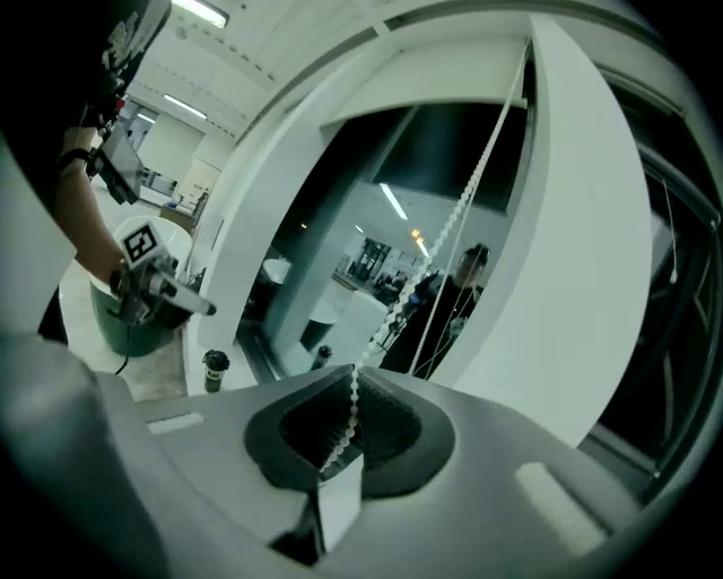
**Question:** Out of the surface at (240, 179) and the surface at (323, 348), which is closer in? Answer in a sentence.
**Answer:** I'd say the surface at (323, 348).

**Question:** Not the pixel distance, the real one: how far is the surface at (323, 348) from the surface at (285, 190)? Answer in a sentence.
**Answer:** My estimate is 798 mm.

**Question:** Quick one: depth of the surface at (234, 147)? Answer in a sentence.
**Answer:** Its depth is about 3197 mm.

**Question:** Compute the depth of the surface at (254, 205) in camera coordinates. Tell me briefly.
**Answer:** 560 mm from the camera.

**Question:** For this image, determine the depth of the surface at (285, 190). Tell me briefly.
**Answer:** About 615 mm from the camera.

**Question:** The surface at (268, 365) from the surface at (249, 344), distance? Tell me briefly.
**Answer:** Roughly 185 mm.

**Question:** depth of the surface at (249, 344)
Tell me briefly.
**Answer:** Estimated at 808 mm.

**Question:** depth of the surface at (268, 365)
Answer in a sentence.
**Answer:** It's roughly 737 mm from the lens.

